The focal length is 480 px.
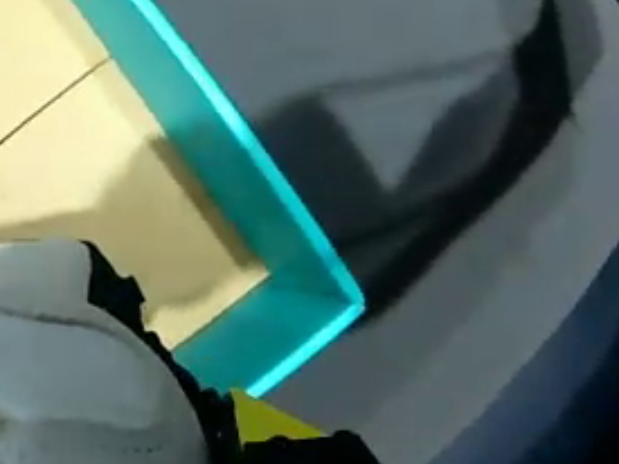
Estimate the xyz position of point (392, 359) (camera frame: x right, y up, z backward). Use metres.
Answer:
(0.081, -0.118, -0.434)

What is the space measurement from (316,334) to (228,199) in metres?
0.12

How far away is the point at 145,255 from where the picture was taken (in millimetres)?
347

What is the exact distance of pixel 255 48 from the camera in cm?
36.7

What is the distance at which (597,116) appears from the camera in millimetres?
518

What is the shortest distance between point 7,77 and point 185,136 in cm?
15.5

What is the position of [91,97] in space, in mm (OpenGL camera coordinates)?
(-161, 102, -321)

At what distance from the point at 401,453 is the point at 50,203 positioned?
16.11 inches

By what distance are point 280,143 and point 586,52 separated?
1.429 ft

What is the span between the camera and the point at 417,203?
42.8cm

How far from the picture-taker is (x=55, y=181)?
31.8 cm

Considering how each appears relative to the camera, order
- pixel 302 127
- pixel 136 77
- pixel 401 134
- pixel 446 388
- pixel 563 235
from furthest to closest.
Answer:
pixel 563 235 → pixel 446 388 → pixel 401 134 → pixel 302 127 → pixel 136 77

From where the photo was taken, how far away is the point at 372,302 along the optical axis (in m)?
0.42

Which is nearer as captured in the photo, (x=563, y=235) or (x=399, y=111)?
(x=399, y=111)

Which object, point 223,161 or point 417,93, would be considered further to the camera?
point 417,93

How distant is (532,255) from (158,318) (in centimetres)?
39.0

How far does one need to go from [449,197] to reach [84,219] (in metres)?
0.32

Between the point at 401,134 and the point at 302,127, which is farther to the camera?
the point at 401,134

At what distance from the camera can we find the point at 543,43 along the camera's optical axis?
47.8 centimetres

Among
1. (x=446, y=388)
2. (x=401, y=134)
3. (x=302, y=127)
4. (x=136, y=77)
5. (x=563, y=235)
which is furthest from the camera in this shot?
(x=563, y=235)

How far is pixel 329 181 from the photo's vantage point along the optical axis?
0.40 meters

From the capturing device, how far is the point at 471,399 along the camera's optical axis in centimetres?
47.8

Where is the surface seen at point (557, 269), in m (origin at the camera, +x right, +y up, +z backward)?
(0.293, -0.044, -0.504)
